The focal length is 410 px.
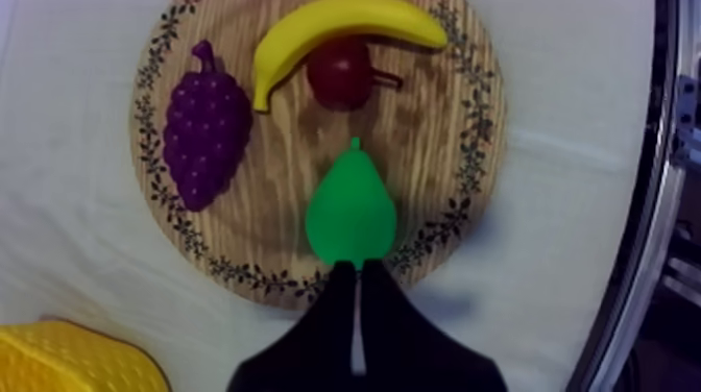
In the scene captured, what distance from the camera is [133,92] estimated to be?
0.344m

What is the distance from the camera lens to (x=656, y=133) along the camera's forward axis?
0.928 ft

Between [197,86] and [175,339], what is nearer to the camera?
[197,86]

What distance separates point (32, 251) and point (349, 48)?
477 mm

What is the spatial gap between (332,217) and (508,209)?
14.8 centimetres

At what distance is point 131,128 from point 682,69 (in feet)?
1.743

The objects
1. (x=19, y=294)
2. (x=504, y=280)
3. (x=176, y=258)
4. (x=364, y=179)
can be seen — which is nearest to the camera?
(x=364, y=179)

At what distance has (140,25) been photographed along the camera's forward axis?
0.341 metres

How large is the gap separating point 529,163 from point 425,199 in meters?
0.093

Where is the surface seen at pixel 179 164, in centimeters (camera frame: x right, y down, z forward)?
(-13.7, -2.8, 30.4)

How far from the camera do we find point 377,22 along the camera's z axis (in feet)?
0.913

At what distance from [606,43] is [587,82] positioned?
4.5cm

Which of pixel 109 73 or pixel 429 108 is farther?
pixel 109 73

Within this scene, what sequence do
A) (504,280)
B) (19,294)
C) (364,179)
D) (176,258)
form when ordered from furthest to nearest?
(19,294)
(176,258)
(504,280)
(364,179)

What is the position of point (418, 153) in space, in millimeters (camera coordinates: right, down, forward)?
(55, -36, 319)

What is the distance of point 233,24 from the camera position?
32.5 centimetres

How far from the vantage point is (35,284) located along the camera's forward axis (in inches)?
16.50

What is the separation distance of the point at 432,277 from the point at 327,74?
0.187m

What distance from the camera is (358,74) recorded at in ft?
0.936

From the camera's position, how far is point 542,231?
314 mm

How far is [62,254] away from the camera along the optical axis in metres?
0.400

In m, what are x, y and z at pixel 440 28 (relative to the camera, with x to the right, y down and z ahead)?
(0.069, -0.130, 0.283)
